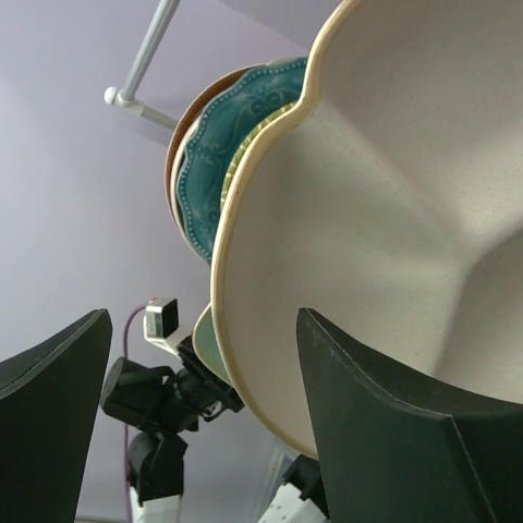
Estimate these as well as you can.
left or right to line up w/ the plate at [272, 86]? right
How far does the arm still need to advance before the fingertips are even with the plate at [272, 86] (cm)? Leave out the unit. 24.9
